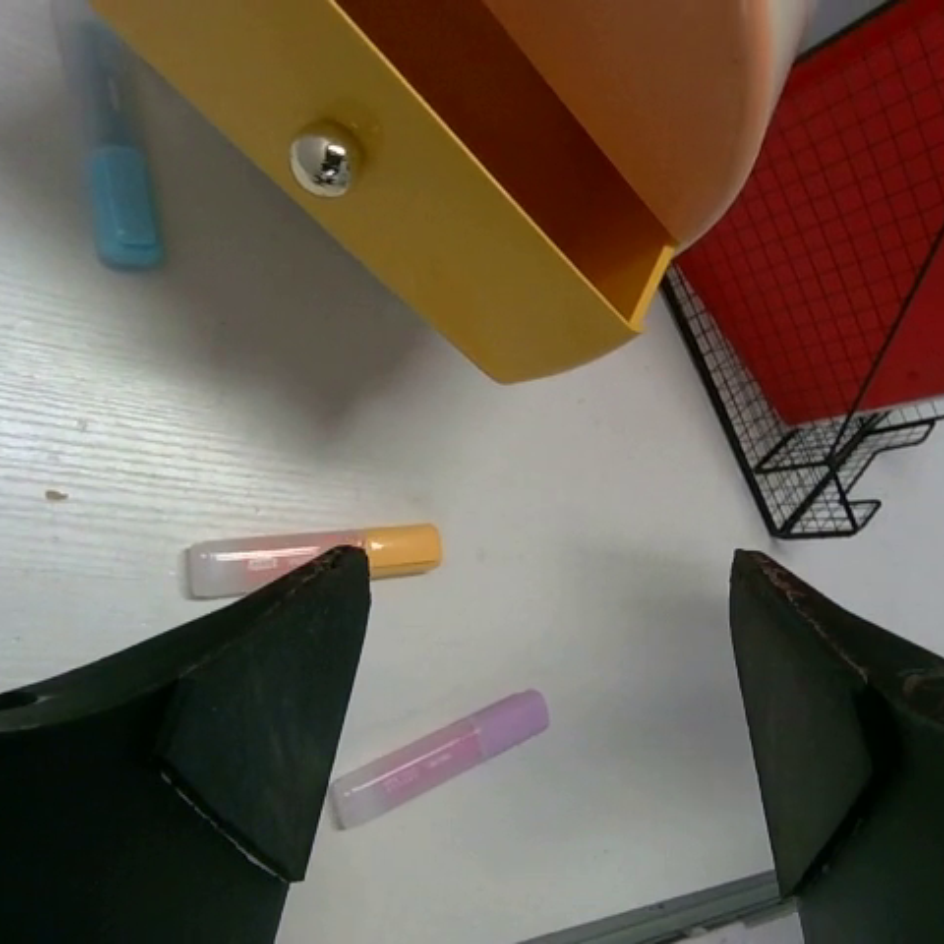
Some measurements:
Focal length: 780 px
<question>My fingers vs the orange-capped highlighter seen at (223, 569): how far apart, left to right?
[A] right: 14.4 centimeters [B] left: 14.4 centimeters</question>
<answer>[B]</answer>
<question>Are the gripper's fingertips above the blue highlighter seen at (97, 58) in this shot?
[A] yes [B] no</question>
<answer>[B]</answer>
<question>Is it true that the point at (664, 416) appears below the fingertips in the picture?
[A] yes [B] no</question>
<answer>[B]</answer>
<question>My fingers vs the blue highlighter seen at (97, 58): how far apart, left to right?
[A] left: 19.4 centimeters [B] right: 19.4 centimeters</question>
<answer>[A]</answer>
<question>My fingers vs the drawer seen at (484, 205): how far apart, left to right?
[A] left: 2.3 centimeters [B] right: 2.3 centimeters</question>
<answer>[A]</answer>
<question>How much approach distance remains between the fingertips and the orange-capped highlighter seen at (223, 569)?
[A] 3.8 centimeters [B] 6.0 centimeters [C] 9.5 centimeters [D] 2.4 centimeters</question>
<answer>[C]</answer>
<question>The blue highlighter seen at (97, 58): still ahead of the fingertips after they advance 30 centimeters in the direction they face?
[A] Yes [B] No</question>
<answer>[B]</answer>
